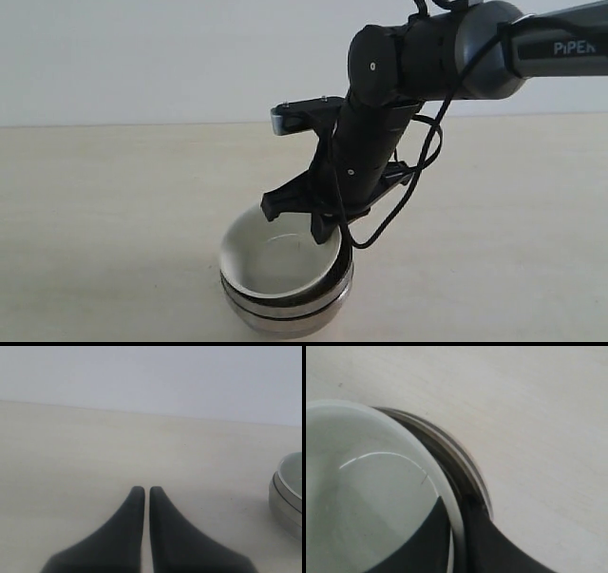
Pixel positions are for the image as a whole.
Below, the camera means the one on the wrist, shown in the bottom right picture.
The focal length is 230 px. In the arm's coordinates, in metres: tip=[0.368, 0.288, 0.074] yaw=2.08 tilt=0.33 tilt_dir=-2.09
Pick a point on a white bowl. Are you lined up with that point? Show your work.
White bowl: at (363, 502)
Spot straight below the gripper: (469, 482)
Error right in the picture ~ -0.068 m
Error up in the picture ~ -0.009 m
Picture right, in the arm's axes = (cos(yaw), sin(yaw)) = (cos(2.08), sin(2.08)) = (-0.487, 0.873)
Picture up, in the arm's axes = (-sin(yaw), cos(yaw)) = (-0.873, -0.487)
Move = error right * picture right + error up * picture up = -0.068 * (-0.487, 0.873) + (-0.009) * (-0.873, -0.487) = (0.041, -0.055) m
Target = tip + move = (0.368, 0.288) + (0.041, -0.055) = (0.409, 0.233) m
Length of the move = sqrt(0.041**2 + (-0.055)**2) = 0.069 m
Lined up (within 0.02 m)? 0.069 >= 0.02, so no
